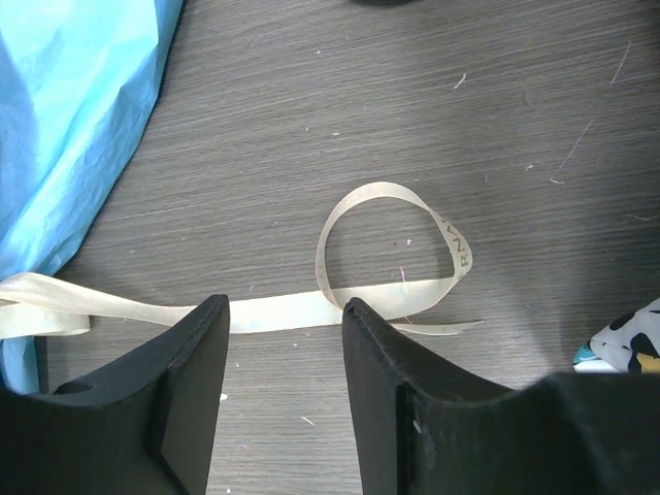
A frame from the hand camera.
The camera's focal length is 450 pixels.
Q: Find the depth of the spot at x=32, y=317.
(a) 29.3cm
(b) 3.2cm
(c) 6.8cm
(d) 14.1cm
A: a
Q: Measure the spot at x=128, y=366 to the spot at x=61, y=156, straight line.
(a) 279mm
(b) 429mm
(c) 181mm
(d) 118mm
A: a
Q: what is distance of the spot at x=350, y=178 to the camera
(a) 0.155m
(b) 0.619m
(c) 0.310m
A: c
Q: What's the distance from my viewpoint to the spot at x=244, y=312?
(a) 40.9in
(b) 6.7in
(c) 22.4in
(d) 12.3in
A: d
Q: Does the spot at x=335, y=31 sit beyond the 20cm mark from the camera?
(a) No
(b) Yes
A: b
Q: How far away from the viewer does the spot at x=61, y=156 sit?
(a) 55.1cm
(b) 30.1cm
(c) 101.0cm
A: b
